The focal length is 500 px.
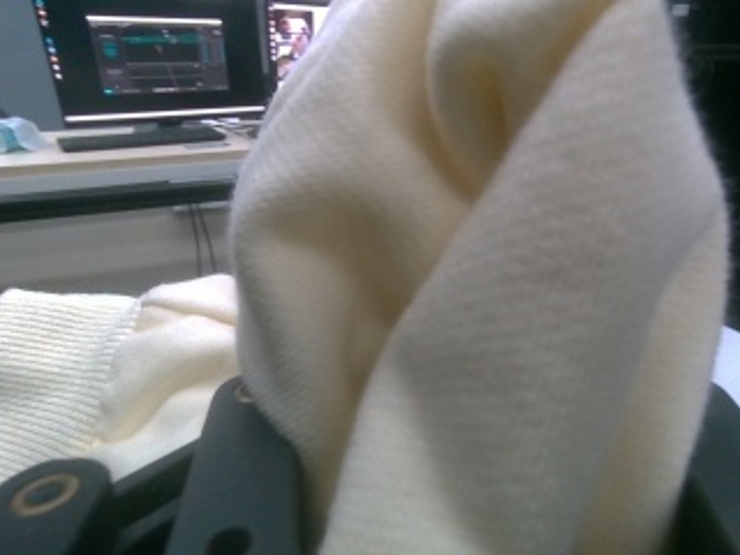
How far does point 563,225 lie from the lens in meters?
0.050

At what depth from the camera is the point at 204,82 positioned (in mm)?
1606

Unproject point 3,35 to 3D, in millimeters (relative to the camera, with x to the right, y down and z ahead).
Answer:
(-1914, -1266, 2705)

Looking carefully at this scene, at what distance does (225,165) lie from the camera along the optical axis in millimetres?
1330

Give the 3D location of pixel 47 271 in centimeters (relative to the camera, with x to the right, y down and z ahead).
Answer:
(-78.2, -1.4, 125.1)

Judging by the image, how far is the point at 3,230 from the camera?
1.184 metres

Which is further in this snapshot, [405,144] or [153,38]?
[153,38]

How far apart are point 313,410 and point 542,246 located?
1.48 inches

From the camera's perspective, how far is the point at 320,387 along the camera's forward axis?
6.9 centimetres

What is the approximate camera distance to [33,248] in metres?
1.223

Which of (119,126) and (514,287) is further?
(119,126)

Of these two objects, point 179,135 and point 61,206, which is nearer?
point 61,206

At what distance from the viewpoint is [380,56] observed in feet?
0.211

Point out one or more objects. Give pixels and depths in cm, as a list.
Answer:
- keyboard (139, 137): 144.6 cm
- cream knitted garment (482, 287): 5.3 cm
- monitor (158, 52): 151.4 cm

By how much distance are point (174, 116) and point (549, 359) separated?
175.3 cm

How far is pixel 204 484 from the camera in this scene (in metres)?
0.062

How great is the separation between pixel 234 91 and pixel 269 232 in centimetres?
175.1

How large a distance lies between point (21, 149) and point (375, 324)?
153.1 cm
